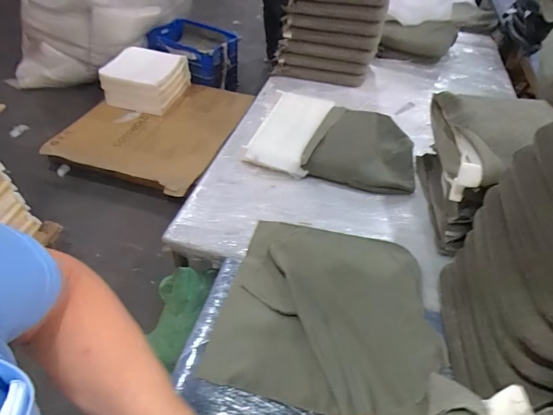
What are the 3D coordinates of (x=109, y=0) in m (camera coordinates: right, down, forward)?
(-1.098, -1.366, 2.429)

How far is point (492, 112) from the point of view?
42.03 inches

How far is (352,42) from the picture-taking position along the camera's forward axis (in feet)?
5.439

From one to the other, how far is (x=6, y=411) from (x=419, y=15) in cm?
247.5

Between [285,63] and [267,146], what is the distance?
2.346 feet

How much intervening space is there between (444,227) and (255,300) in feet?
1.809

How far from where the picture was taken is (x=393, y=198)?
1.207m

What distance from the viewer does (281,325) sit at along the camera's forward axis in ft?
2.773

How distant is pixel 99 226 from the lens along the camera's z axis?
2.039m

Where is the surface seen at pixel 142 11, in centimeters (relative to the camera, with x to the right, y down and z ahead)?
(-90.3, -132.2, 248.2)

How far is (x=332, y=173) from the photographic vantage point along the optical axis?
1.247 m

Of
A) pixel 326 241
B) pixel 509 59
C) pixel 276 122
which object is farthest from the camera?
pixel 509 59

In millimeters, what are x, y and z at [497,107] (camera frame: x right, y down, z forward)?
(649, -293, 1085)

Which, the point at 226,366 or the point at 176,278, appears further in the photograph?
the point at 176,278

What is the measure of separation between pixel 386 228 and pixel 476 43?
186.2 centimetres

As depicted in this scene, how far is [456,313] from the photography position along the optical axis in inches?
33.72

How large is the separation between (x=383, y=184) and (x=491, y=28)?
6.110 ft

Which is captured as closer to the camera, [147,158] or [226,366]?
[226,366]

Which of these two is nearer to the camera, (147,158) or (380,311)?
(380,311)

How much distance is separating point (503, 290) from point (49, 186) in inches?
90.40

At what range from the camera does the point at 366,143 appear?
136.3 cm

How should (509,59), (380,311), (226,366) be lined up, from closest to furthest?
1. (226,366)
2. (380,311)
3. (509,59)

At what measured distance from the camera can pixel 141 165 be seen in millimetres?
2161
